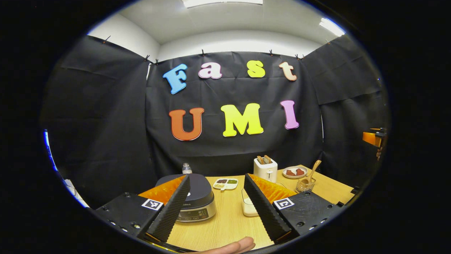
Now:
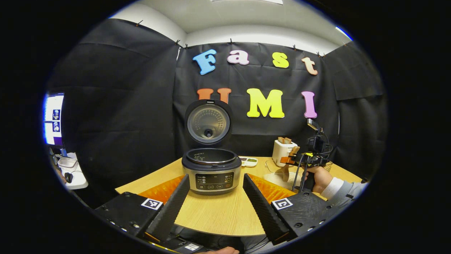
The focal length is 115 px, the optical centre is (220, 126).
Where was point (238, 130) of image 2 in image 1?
[214, 151]
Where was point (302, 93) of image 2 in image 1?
[281, 103]
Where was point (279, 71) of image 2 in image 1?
[255, 82]
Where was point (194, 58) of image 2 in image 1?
[164, 75]
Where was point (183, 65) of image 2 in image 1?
[153, 84]
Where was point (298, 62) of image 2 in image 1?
[276, 69]
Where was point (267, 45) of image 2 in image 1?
[242, 53]
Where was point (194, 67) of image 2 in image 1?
[165, 85]
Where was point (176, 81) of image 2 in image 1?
[148, 102]
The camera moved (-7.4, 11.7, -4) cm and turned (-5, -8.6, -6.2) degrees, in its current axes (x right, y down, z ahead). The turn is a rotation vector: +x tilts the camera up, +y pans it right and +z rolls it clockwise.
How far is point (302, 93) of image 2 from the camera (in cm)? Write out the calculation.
Same point in image 1: (281, 103)
Lens distortion: too large to triangulate
Estimated depth ≈ 86.3 cm
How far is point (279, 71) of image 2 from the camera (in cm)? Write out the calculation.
Same point in image 1: (255, 82)
Lens distortion: too large to triangulate
Estimated depth ≈ 93.8 cm
